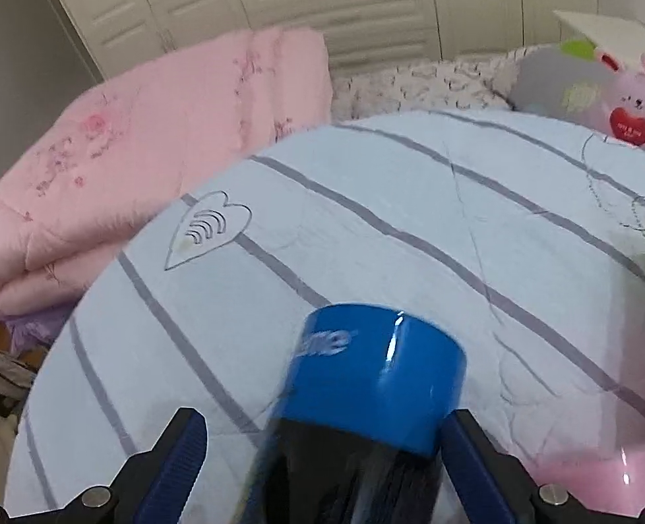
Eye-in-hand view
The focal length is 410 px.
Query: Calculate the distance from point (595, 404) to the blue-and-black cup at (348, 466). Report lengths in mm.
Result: 118
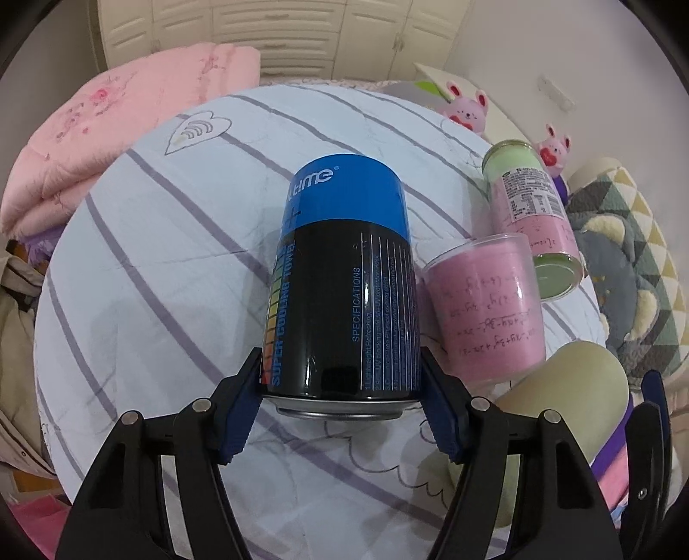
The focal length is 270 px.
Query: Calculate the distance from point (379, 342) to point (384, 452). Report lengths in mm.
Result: 77
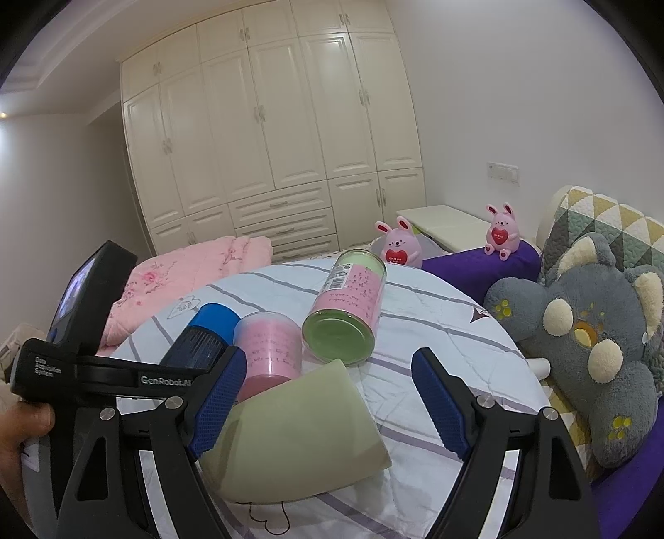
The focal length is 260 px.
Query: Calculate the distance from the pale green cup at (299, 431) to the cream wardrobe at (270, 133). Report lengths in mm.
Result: 1954
